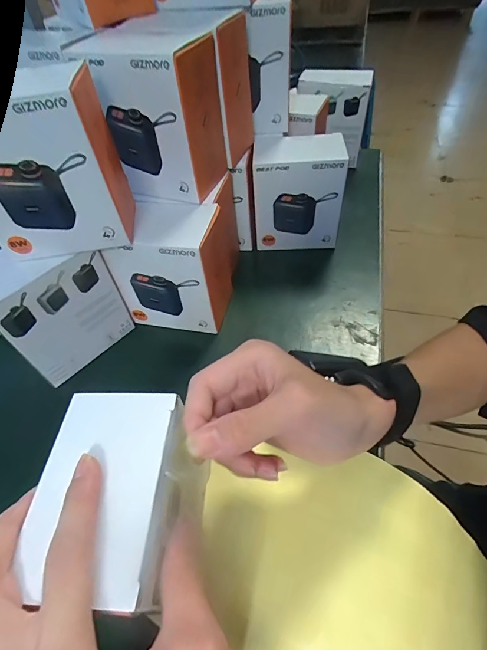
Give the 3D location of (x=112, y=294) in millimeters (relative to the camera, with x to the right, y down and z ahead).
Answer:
(-126, -30, 344)

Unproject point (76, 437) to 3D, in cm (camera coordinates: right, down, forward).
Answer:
(-9.0, 6.1, 19.2)

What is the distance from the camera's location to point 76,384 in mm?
381

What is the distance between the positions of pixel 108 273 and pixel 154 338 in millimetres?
92

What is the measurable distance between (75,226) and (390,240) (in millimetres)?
1576

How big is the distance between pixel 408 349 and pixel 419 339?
2.19 inches

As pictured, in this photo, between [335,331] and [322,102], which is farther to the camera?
[322,102]

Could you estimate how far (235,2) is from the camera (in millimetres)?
315

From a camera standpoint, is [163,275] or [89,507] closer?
[89,507]

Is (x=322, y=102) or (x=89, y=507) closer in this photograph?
(x=89, y=507)

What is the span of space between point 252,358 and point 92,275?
0.187m

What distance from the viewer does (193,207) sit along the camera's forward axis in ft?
1.068

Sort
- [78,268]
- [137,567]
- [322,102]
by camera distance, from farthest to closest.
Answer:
1. [322,102]
2. [78,268]
3. [137,567]

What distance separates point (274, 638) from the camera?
21.7 cm

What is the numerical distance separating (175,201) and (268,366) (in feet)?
0.668

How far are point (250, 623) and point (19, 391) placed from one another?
301mm

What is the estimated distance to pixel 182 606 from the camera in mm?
157

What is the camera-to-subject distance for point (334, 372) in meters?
0.261

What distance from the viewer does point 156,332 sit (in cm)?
38.9

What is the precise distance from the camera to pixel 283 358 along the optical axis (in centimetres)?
20.7

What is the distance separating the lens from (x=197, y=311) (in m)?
0.350

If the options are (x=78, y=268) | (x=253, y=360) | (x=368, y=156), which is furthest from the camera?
(x=368, y=156)

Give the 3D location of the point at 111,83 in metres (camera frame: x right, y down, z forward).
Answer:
(-0.100, -0.182, 0.270)
